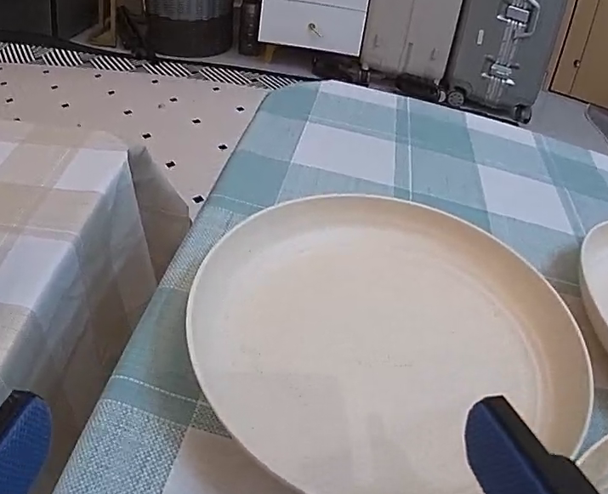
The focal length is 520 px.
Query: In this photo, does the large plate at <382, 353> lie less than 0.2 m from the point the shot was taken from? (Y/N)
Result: N
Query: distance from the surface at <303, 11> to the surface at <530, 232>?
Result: Approximately 1.868 m.
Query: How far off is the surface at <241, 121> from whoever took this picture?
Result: Maybe 1.734 m.
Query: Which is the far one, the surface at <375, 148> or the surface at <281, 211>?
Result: Looks like the surface at <375, 148>.
